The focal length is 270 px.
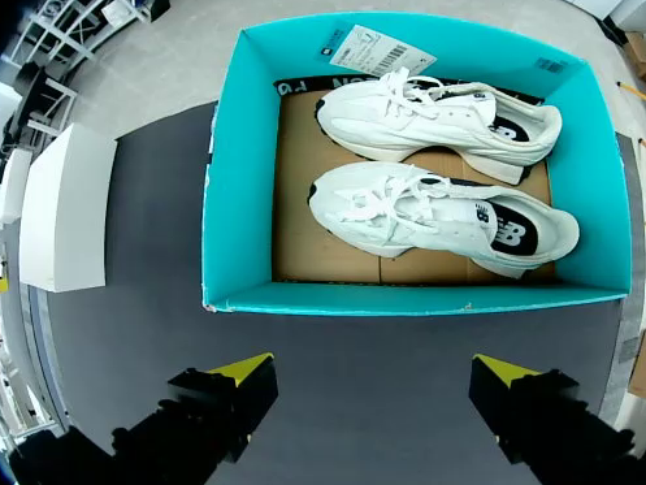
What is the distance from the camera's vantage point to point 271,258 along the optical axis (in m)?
0.348

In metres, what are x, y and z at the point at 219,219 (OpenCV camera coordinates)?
(-0.092, -0.021, 0.228)

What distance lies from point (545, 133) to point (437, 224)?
6.29 inches

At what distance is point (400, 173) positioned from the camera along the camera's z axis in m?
0.261

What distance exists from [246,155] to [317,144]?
0.113 m

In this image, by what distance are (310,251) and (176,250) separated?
8.95 inches

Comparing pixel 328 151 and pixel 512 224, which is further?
pixel 328 151

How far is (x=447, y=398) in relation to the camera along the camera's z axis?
306mm

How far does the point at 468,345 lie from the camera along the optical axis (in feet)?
1.002

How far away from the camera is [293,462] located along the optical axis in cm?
34.3

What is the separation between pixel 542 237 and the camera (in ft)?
0.780

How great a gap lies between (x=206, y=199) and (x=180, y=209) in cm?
23.3

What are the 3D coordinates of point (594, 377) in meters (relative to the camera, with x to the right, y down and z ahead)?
(0.461, 0.235, 0.248)

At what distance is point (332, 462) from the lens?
331mm

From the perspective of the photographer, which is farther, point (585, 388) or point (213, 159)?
point (585, 388)

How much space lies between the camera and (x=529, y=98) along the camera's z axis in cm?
26.8

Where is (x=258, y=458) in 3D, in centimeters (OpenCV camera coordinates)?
(-13.4, 36.3, 35.4)

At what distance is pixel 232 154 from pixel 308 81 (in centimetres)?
17.1

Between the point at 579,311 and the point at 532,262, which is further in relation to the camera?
the point at 579,311

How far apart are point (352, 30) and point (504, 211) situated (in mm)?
265

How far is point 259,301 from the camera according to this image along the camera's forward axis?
21.3 centimetres
